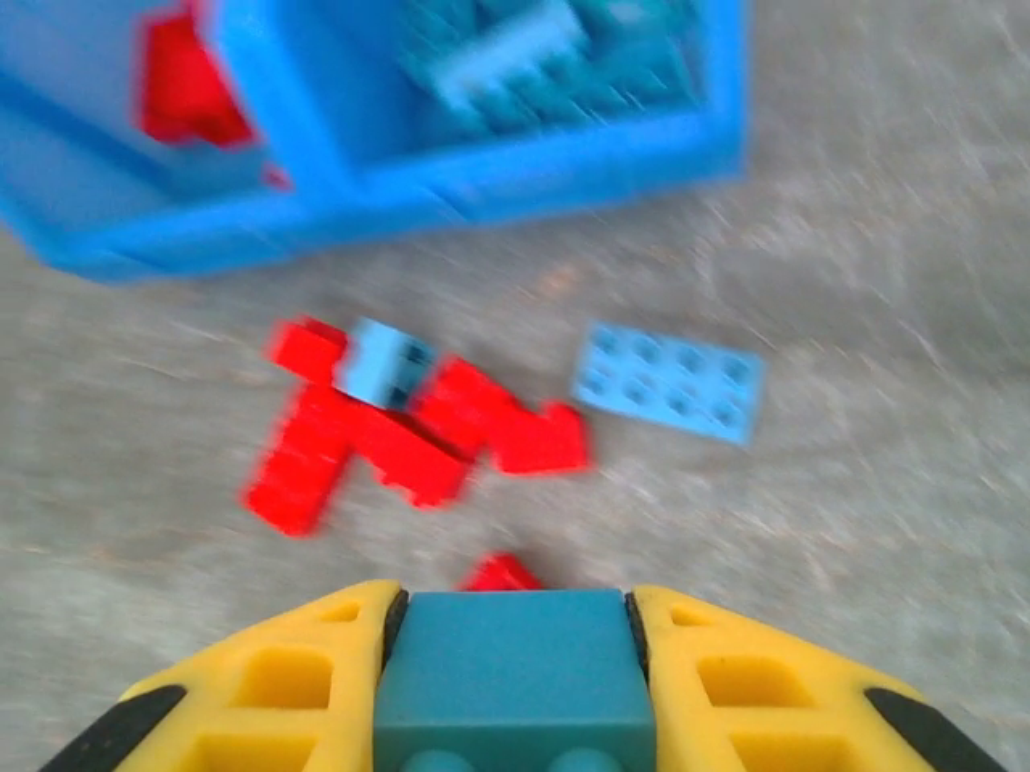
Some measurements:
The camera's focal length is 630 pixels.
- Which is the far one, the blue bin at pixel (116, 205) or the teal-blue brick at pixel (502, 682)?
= blue bin
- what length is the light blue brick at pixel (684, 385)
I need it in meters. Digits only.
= 0.07
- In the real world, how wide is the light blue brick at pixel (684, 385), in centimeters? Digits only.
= 3
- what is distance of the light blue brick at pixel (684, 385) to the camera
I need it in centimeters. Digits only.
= 23
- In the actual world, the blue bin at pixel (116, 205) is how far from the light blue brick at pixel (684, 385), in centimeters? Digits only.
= 29
